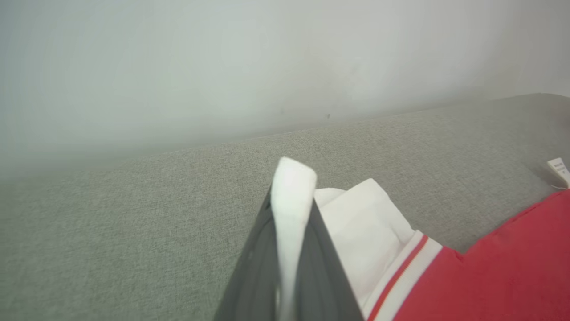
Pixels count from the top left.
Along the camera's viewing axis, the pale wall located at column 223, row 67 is 30.6cm out.
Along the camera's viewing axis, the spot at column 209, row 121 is 36.3cm out.
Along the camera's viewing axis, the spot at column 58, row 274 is 13.4cm out.
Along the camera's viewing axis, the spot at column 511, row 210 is 20.4cm out.
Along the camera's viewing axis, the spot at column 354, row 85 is 40.0cm out.
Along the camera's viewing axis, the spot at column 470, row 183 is 22.4cm out.
